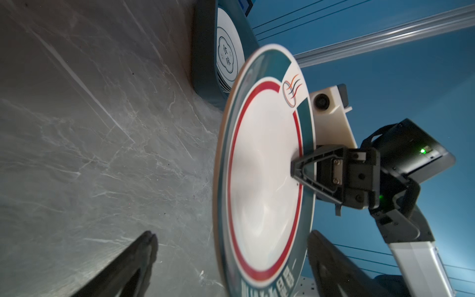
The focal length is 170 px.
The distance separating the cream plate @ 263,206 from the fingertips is 5 cm.
